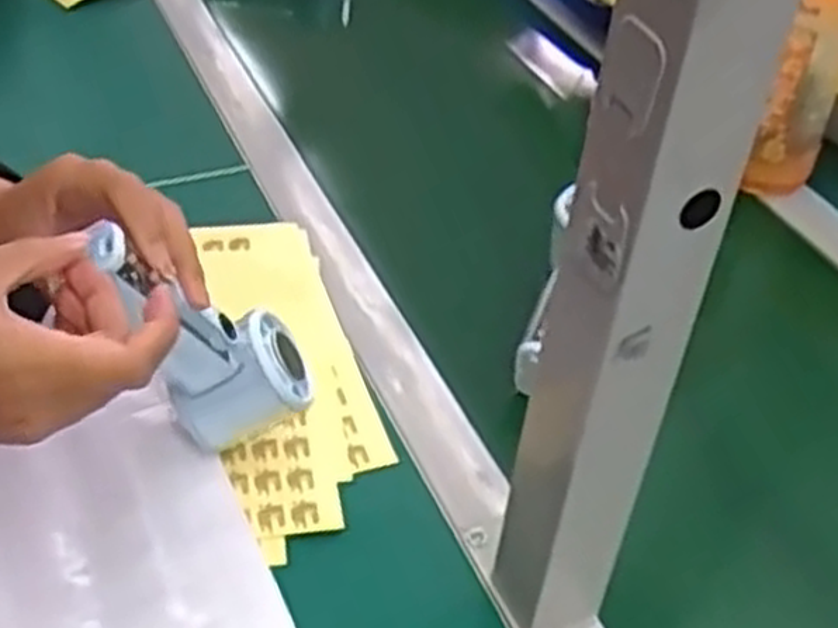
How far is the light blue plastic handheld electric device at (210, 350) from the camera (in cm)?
52.2
